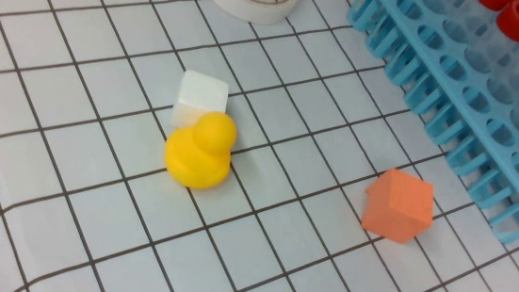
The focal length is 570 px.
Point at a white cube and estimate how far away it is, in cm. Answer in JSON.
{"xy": [204, 93], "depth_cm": 40.5}
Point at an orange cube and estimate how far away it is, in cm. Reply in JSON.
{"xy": [398, 212], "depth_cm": 40.2}
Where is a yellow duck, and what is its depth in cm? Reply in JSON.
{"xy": [198, 150], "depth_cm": 38.2}
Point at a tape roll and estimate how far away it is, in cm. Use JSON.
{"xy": [242, 7], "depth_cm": 47.5}
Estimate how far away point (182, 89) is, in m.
0.401
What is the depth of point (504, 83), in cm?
47.7
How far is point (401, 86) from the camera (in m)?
0.513
